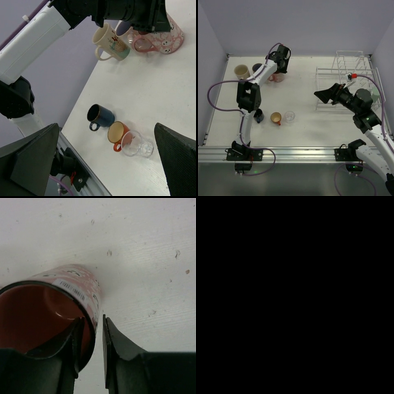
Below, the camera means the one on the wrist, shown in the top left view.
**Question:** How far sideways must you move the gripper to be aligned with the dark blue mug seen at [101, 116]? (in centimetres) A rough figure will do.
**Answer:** 2 to the left

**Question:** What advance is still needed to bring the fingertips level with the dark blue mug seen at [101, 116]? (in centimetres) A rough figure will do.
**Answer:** 22

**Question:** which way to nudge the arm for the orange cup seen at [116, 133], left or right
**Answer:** right

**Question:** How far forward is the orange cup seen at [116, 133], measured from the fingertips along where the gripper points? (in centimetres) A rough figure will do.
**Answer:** 15

